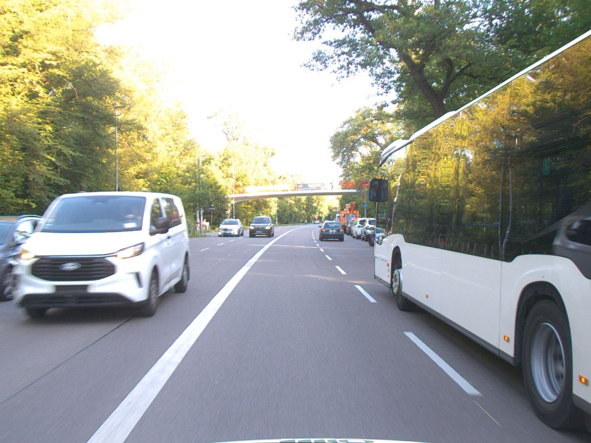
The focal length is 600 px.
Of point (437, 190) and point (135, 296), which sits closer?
point (135, 296)

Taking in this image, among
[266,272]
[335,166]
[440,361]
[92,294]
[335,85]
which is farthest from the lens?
[335,166]

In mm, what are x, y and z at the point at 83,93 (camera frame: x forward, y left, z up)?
(31068, 11063, 6355)

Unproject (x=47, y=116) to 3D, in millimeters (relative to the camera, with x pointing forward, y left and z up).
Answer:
(29635, 12351, 4999)

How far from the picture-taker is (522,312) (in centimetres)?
519

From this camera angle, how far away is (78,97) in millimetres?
31748

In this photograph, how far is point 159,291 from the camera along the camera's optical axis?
9.78m

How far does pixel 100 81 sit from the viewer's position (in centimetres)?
2934

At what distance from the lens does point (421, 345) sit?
7.50 metres

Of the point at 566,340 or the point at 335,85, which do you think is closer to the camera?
the point at 566,340

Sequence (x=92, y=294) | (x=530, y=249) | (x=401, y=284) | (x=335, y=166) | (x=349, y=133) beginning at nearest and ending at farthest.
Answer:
(x=530, y=249) → (x=92, y=294) → (x=401, y=284) → (x=349, y=133) → (x=335, y=166)

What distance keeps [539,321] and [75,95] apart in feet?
106

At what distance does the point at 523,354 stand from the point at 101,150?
35559 mm

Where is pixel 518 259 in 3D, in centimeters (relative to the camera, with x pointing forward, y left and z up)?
(538, -201, -32)

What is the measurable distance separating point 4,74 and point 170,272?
20318 mm

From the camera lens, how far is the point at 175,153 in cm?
7070

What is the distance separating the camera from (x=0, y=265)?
11.8 metres

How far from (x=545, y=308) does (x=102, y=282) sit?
6841 millimetres

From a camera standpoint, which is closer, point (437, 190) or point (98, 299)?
point (98, 299)

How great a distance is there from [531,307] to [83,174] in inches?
1417

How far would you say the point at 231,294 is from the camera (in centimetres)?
1226

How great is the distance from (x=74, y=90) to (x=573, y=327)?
31462 mm

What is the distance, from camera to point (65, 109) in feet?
102
